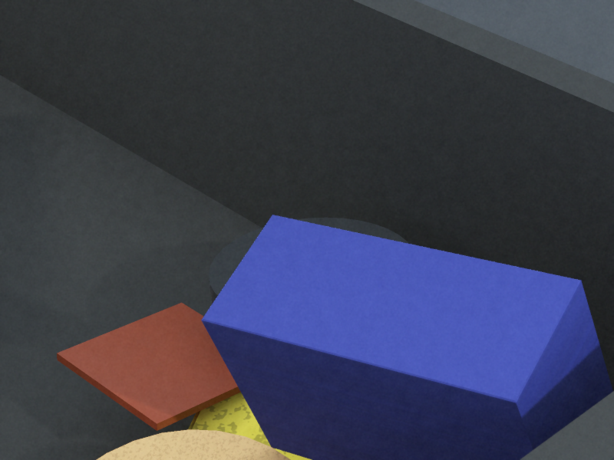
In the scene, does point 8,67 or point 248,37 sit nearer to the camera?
point 248,37

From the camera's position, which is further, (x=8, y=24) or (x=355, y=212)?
(x=8, y=24)

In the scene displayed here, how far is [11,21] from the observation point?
0.723m

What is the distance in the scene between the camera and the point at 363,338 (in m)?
0.406

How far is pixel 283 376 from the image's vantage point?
429mm

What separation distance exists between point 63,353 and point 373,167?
0.423ft

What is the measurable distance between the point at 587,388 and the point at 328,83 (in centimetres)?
19.1

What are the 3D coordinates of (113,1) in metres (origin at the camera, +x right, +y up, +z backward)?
(-0.078, 0.092, -0.653)

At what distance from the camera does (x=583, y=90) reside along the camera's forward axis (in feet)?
1.589

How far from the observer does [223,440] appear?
1.548ft

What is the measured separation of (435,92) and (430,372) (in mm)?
158

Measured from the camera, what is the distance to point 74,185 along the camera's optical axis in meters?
0.671

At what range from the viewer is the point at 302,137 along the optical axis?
23.38 inches

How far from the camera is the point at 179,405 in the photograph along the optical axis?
495 millimetres

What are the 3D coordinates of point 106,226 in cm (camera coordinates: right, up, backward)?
(-8.0, 0.1, -64.4)

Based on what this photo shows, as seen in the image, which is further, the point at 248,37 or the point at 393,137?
the point at 248,37

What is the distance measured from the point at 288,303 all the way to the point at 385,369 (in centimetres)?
3.7
